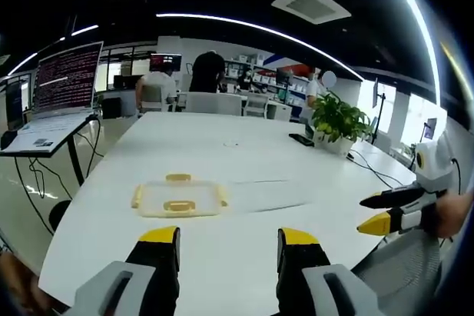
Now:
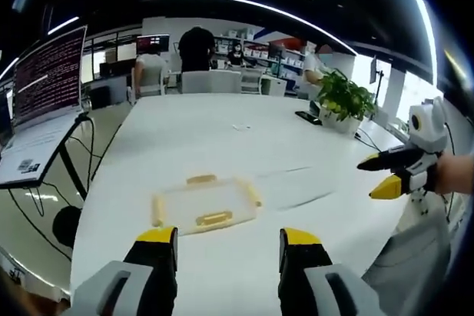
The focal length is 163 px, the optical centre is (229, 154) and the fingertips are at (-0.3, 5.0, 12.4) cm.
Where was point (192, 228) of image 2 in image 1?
[160, 212]
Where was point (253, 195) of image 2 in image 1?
[219, 195]
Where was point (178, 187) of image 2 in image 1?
[159, 182]
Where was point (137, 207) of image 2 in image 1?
[122, 192]
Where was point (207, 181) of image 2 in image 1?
[183, 180]
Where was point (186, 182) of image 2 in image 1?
[165, 178]
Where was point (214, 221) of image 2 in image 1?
[179, 209]
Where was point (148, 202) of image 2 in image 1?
[132, 191]
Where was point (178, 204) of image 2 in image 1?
[155, 194]
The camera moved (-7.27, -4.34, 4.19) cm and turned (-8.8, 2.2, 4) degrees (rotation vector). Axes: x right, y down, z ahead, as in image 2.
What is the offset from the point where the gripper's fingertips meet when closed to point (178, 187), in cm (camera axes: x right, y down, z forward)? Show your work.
Match in image 1: (159, 182)
Lens distortion: too large to triangulate
Depth by eye ≈ 32.3 cm
Right of the camera ≈ -10.6 cm
Down from the camera ≈ 6.8 cm
Offset = (right, down, depth) - fingertips = (-10.6, 6.8, 32.3) - (-0.3, 5.0, 12.4) = (-10.3, 1.8, 19.9) cm
Between the fingers? no
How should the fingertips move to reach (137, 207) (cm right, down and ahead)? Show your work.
Match in image 1: (122, 192)
Lens distortion: too large to triangulate
Depth by eye ≈ 26.3 cm
Right of the camera ≈ -17.5 cm
Down from the camera ≈ 10.0 cm
Offset = (right, down, depth) - fingertips = (-17.5, 10.0, 26.3) - (-0.3, 5.0, 12.4) = (-17.2, 5.0, 13.9) cm
Between the fingers? no
